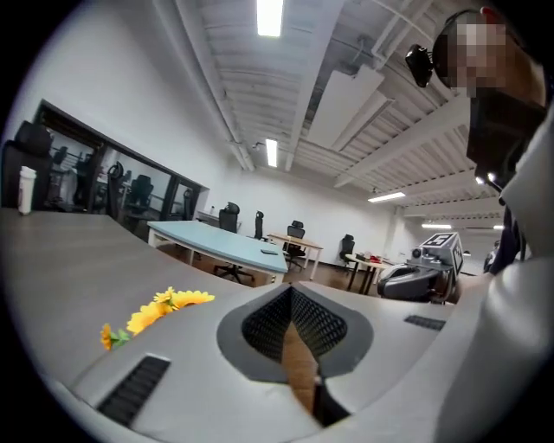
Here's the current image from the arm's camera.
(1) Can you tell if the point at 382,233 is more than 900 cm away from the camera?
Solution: no
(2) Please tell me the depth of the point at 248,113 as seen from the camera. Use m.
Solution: 2.19
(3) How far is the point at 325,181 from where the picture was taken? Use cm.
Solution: 419
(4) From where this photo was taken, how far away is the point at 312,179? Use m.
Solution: 4.15
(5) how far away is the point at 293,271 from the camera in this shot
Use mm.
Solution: 2875
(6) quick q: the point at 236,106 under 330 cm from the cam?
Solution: yes
